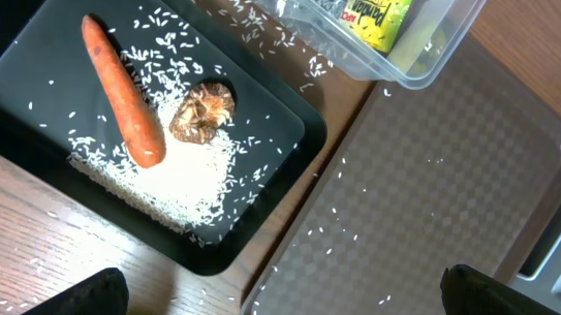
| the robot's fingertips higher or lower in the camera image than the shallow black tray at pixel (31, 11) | lower |
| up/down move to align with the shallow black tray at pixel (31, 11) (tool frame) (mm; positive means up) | 66 |
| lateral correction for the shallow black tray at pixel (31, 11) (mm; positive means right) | -210 |
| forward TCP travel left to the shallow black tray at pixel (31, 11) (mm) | 231 |
